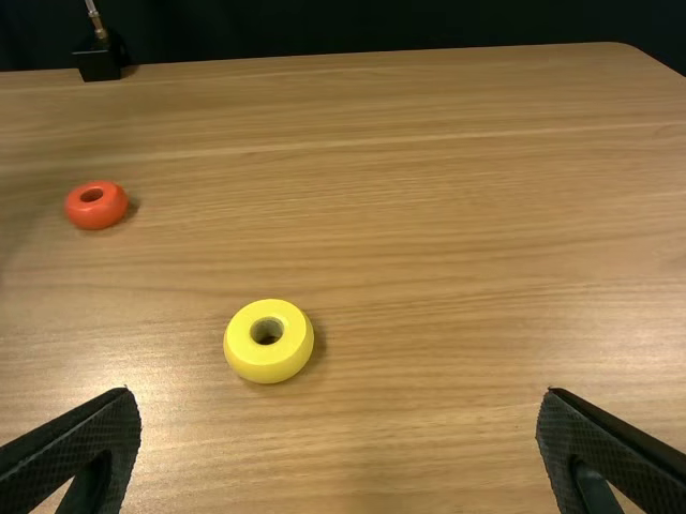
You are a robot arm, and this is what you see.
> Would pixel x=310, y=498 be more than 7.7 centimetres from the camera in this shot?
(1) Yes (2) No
1
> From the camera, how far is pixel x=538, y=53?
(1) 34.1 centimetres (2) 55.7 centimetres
2
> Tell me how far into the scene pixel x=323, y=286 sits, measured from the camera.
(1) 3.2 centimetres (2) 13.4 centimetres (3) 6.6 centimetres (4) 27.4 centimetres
4
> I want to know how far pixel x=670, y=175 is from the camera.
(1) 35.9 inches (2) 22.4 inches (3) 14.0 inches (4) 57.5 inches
3
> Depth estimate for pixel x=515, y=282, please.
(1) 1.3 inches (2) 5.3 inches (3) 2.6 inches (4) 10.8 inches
4
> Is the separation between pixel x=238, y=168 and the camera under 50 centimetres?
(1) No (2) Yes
2
